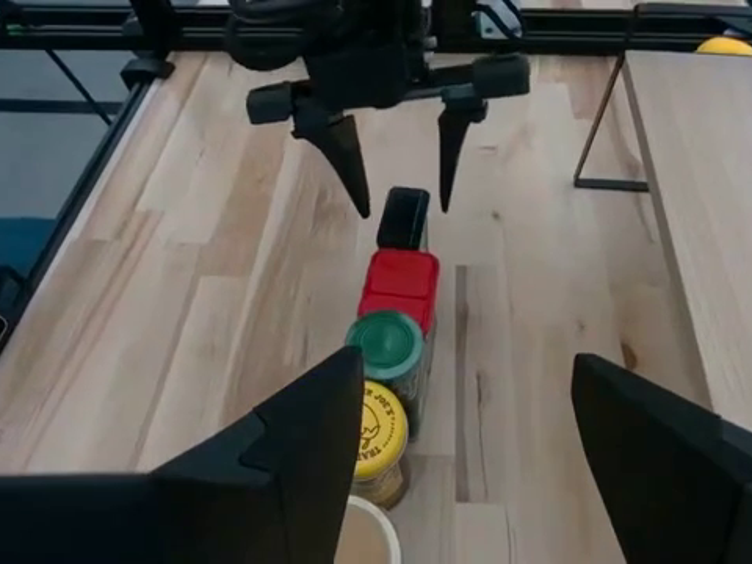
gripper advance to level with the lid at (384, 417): 123 millimetres.
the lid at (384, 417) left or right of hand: Left.
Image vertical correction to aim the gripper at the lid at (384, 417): Down.
